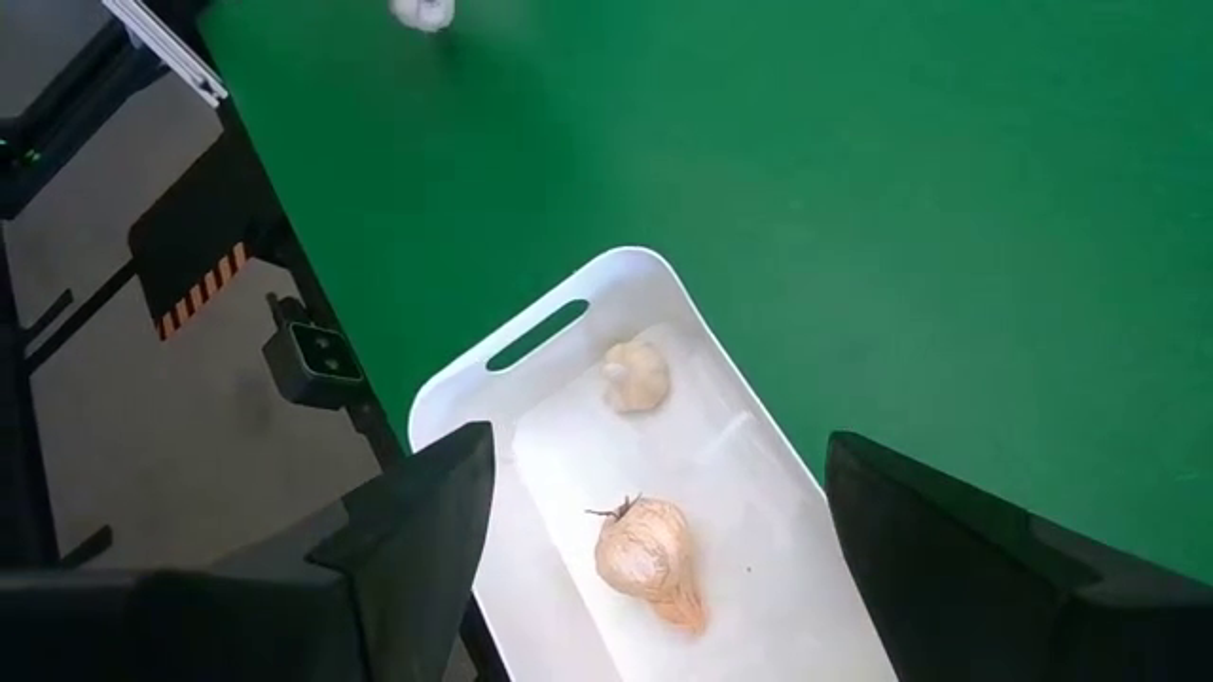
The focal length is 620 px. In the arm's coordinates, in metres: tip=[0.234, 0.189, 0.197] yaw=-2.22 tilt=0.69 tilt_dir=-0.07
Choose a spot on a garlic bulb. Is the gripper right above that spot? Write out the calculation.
Garlic bulb: pixel (647, 542)
Where the gripper would land: (793, 460)
Gap right in the picture ≈ -0.064 m
Gap up in the picture ≈ -0.035 m
Picture right, in the arm's axes = (cos(yaw), sin(yaw)) = (cos(-2.22), sin(-2.22)) = (-0.605, -0.797)
Picture up, in the arm's axes = (-sin(yaw), cos(yaw)) = (0.797, -0.605)
Move = gap right × picture right + gap up × picture up = -0.064 × (-0.605, -0.797) + (-0.035) × (0.797, -0.605) = (0.011, 0.072) m
Target = tip + move = (0.234, 0.189) + (0.011, 0.072) = (0.245, 0.261) m
Distance to move = √(0.011² + 0.072²) = 0.073 m
Lined up (within 0.02 m)? 0.073 ≥ 0.02, so no
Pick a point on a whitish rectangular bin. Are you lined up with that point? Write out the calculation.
Whitish rectangular bin: pixel (702, 453)
Where the gripper would land: (793, 460)
Gap right in the picture ≈ -0.051 m
Gap up in the picture ≈ 0.004 m
Picture right, in the arm's axes = (cos(yaw), sin(yaw)) = (cos(-2.22), sin(-2.22)) = (-0.605, -0.797)
Picture up, in the arm's axes = (-sin(yaw), cos(yaw)) = (0.797, -0.605)
Move = gap right × picture right + gap up × picture up = -0.051 × (-0.605, -0.797) + 0.004 × (0.797, -0.605) = (0.034, 0.038) m
Target = tip + move = (0.234, 0.189) + (0.034, 0.038) = (0.268, 0.227) m
Distance to move = √(0.034² + 0.038²) = 0.051 m
Lined up (within 0.02 m)? 0.051 ≥ 0.02, so no
